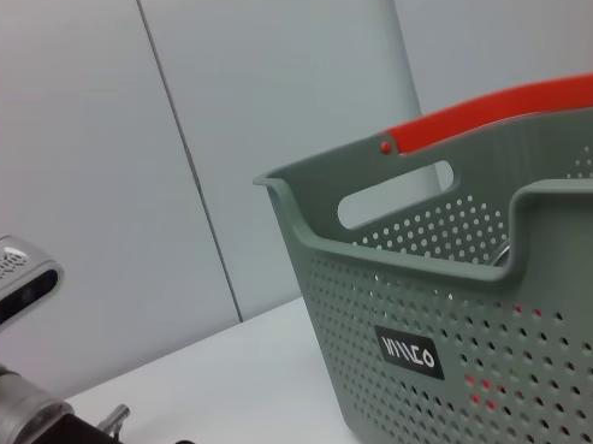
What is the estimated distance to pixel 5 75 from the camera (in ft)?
2.504

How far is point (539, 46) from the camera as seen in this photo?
0.662 m

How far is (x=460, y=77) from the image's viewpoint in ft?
2.617

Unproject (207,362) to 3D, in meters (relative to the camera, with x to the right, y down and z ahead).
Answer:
(-0.093, 0.147, 0.771)

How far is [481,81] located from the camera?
762 mm

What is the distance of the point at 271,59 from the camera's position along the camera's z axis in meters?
0.854

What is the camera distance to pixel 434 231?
1.925 ft

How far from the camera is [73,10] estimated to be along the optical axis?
2.549 feet

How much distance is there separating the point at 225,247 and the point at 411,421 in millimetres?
487

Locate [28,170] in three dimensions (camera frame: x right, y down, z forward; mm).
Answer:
(-283, -55, 783)

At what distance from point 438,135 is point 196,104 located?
13.50 inches

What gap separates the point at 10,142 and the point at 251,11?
30.1 cm

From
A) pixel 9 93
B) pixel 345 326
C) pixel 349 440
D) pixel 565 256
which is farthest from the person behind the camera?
pixel 9 93

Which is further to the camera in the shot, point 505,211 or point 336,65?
point 336,65

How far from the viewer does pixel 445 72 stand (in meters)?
0.820

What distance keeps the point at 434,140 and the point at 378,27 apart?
0.352 m

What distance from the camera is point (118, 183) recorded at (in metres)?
0.816

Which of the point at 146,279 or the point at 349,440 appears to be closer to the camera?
the point at 349,440

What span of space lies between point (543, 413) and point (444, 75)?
58.2 centimetres

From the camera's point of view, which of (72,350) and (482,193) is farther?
(72,350)

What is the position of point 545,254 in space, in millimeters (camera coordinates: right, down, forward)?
(91, 12, 264)

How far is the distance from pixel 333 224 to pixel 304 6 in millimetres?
402

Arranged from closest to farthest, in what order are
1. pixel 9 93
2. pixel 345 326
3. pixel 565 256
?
pixel 565 256, pixel 345 326, pixel 9 93
